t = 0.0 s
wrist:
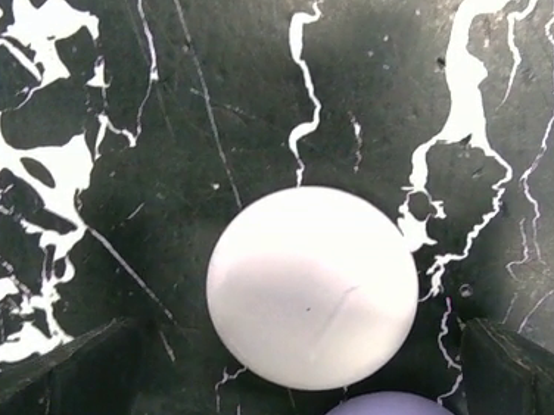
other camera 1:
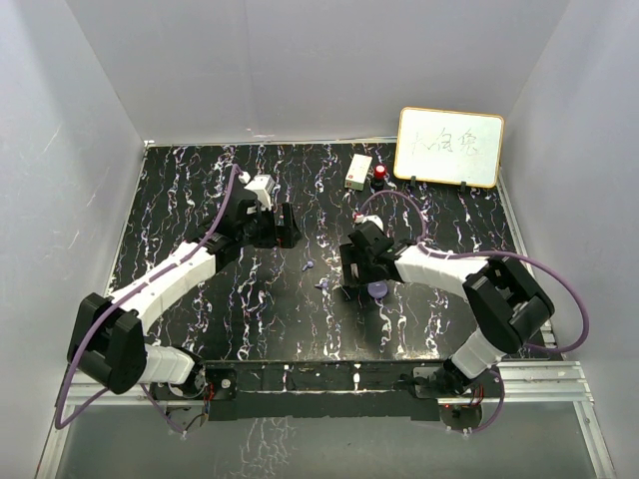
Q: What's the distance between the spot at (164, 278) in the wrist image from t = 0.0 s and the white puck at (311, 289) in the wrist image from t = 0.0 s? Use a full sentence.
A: The distance separating the spot at (164, 278) in the wrist image from t = 0.0 s and the white puck at (311, 289) in the wrist image from t = 0.0 s is roughly 0.043 m.
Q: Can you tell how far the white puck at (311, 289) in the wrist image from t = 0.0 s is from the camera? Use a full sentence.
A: The white puck at (311, 289) in the wrist image from t = 0.0 s appears at a camera distance of 0.131 m.
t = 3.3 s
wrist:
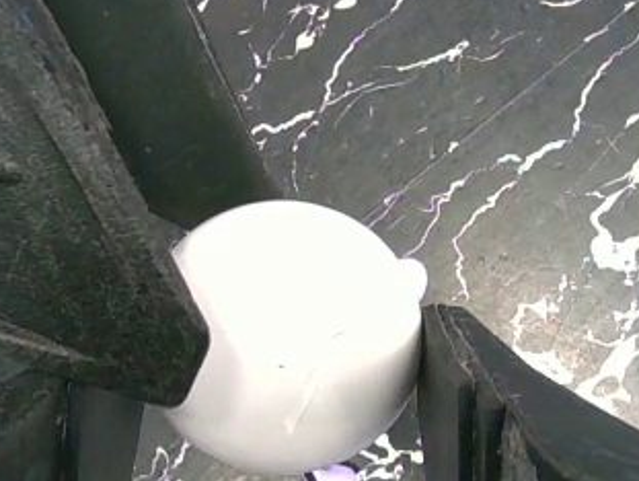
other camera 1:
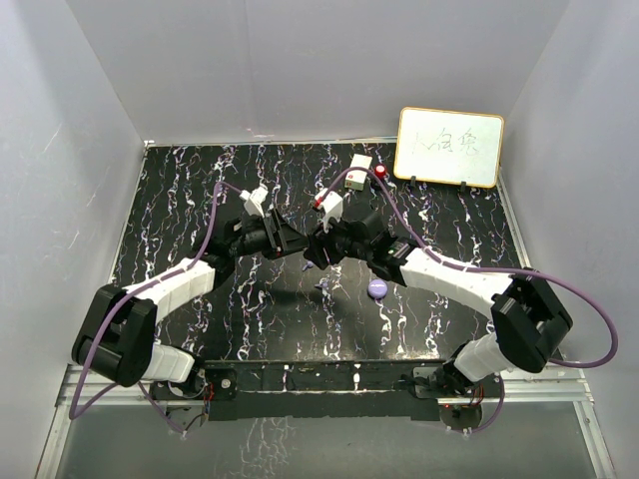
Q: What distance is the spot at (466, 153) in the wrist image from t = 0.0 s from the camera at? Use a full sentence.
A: The spot at (466, 153) in the wrist image from t = 0.0 s sits 0.134 m from the camera.
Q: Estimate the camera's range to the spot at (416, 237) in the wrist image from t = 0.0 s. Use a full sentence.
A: Measured from the camera, the spot at (416, 237) in the wrist image from t = 0.0 s is 0.141 m away.
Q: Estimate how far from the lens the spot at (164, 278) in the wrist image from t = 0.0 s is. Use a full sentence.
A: The distance from the camera to the spot at (164, 278) in the wrist image from t = 0.0 s is 0.153 m.
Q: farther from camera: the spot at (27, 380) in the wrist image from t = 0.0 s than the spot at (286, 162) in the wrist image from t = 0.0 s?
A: no
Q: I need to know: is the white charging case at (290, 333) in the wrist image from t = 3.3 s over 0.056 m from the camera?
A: yes
